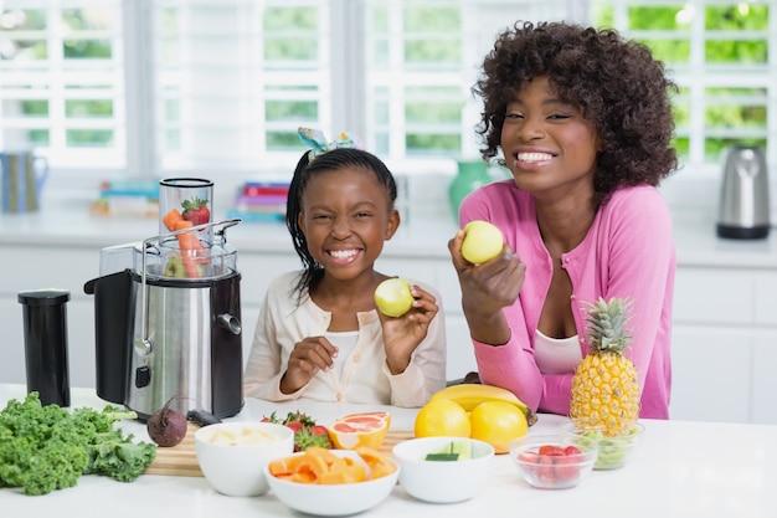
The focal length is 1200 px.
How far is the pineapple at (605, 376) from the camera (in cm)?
172.4
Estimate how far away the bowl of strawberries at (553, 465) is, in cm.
159.6
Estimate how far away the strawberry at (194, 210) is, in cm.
194.3
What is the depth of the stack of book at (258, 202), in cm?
369.9
